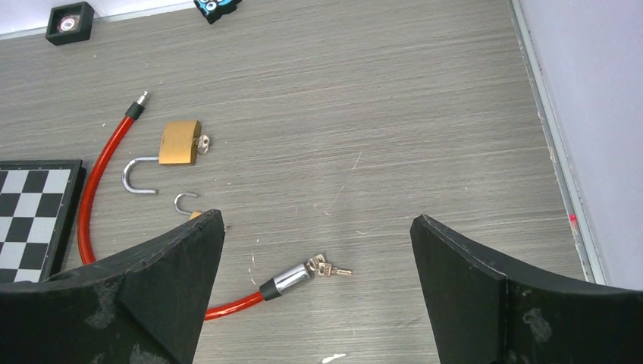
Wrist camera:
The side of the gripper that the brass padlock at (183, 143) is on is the left.
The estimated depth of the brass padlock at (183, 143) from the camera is forty-seven centimetres.
